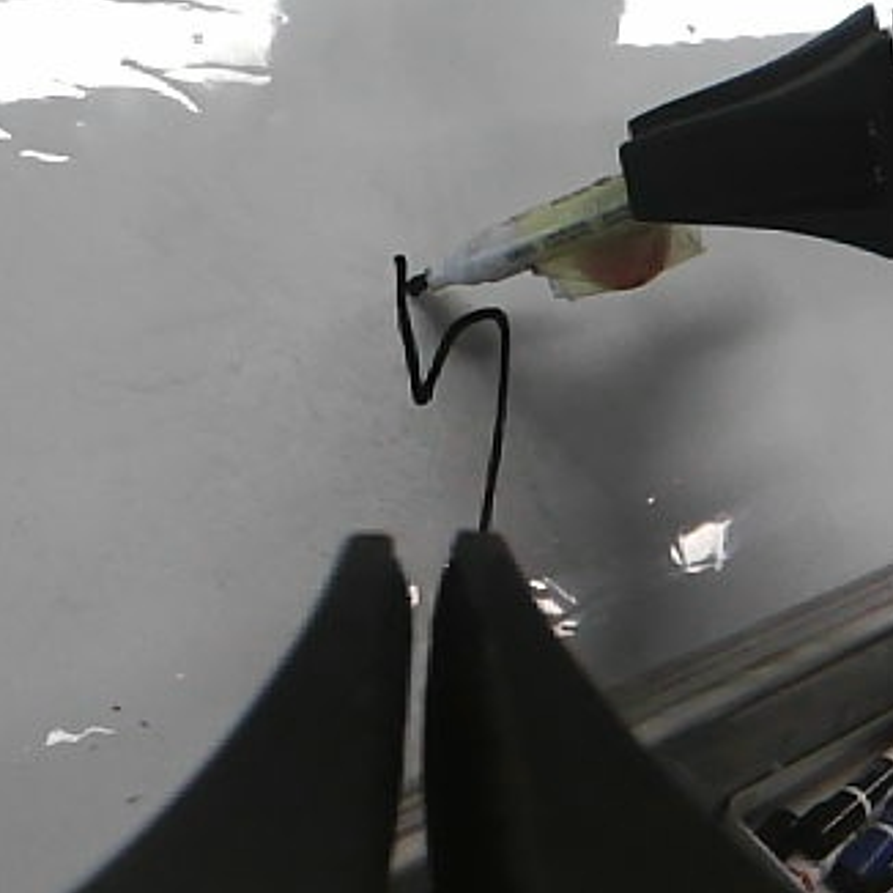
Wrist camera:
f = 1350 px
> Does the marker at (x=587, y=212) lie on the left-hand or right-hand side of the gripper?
Right
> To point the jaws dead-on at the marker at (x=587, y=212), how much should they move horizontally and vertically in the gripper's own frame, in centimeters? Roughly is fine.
5cm to the right and 5cm down
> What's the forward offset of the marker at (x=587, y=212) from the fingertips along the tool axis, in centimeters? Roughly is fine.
About 24cm
